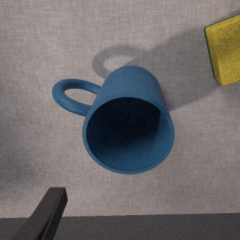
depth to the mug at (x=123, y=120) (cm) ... 26.8
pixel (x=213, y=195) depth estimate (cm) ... 31.1
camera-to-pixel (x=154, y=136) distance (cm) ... 21.3
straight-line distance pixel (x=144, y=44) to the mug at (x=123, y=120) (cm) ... 9.0
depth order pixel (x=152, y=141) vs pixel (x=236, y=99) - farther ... pixel (x=236, y=99)
